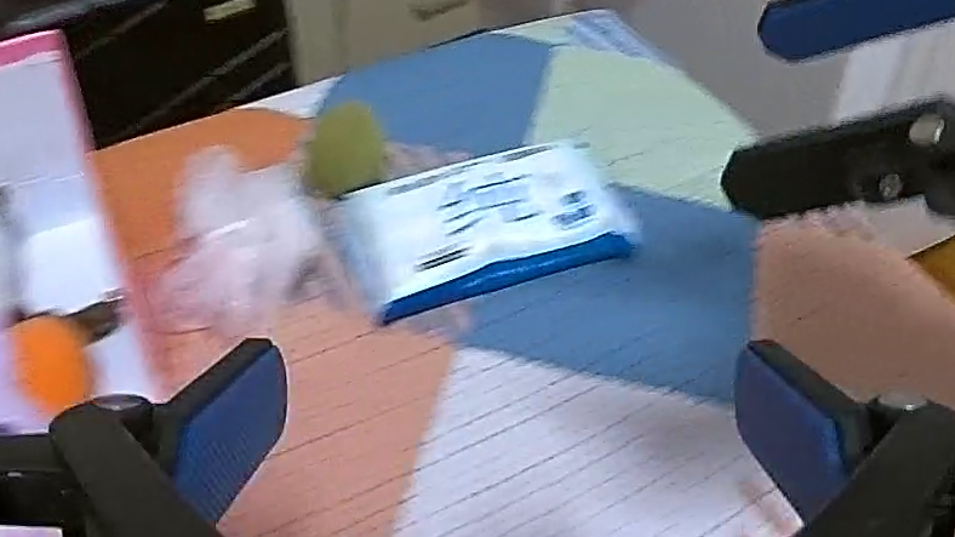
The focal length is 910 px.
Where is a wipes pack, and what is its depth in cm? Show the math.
Pixel: (467, 229)
Endpoints: (345, 263), (609, 189)
Size in pixels = √((609 − 345)² + (263 − 189)²) = 274 px
Physical size ≈ 12.6 cm
Distance from the camera = focal length × physical size / size in pixels = 910 × 12.6 / 274 = 41.8 cm
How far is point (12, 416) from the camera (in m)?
0.28
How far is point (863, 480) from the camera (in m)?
0.08
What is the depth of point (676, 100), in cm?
51.7
